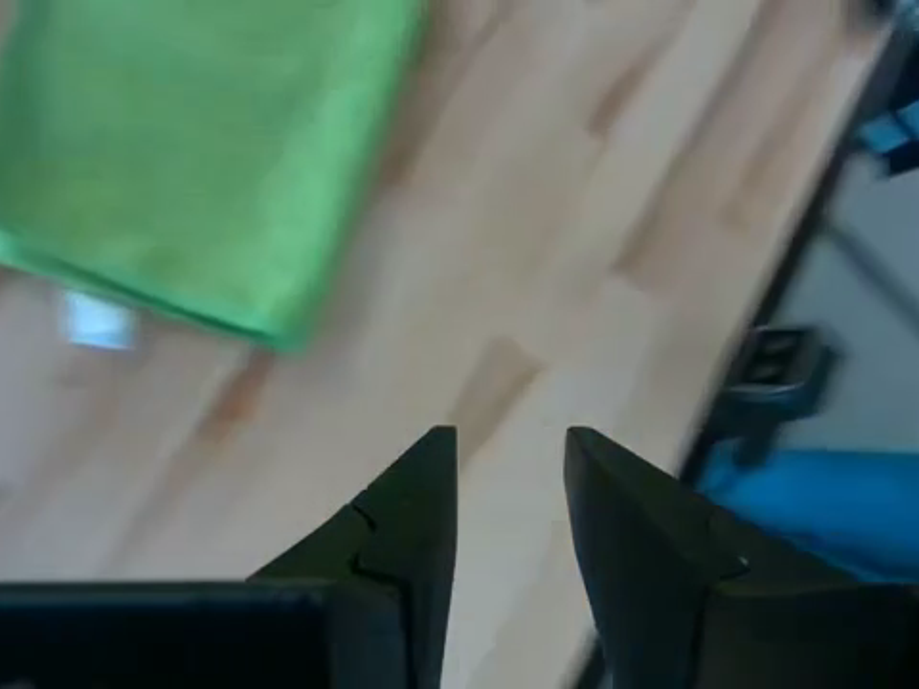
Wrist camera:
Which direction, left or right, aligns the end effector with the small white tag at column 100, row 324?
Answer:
left
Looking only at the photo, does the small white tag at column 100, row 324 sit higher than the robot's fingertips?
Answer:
yes
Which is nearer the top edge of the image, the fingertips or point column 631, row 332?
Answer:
point column 631, row 332
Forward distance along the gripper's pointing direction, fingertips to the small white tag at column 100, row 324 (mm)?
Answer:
144 millimeters
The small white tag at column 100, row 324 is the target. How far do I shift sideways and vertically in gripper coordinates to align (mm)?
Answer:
left: 160 millimeters, down: 21 millimeters
